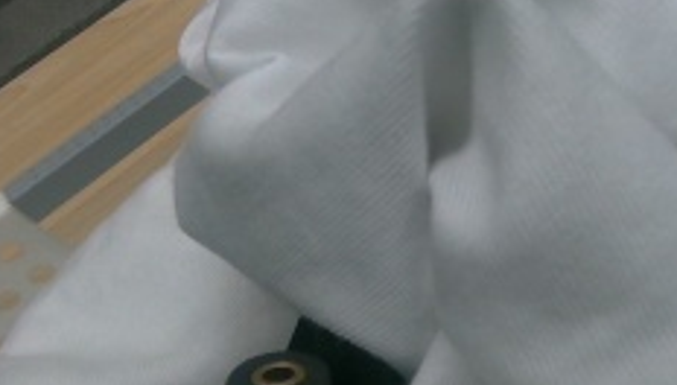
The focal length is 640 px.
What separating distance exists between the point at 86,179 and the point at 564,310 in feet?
0.69

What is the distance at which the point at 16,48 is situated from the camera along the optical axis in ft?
4.68

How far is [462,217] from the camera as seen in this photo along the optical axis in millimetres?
64

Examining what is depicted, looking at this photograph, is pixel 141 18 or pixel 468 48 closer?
pixel 468 48

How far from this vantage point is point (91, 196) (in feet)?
0.81

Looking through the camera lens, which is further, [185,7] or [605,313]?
[185,7]

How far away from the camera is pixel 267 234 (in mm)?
78

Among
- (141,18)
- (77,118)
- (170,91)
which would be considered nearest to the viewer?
(170,91)

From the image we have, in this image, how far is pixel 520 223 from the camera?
0.194ft

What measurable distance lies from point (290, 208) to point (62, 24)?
1.51 metres

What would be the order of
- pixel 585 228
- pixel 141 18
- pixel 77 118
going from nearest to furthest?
1. pixel 585 228
2. pixel 77 118
3. pixel 141 18

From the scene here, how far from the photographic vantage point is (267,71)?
0.08 metres

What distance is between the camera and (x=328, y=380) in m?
0.07

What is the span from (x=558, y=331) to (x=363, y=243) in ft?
0.08

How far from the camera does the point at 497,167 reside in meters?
0.06

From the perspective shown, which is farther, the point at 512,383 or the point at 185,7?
the point at 185,7

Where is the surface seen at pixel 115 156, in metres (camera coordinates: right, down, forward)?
(-0.078, -0.012, 0.240)

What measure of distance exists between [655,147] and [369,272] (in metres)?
0.04

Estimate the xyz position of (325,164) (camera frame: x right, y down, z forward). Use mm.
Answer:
(-1, -3, 71)

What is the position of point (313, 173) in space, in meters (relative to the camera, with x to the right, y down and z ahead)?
(-0.002, -0.002, 0.072)

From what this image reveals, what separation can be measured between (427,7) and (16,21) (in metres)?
1.61

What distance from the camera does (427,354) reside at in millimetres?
74
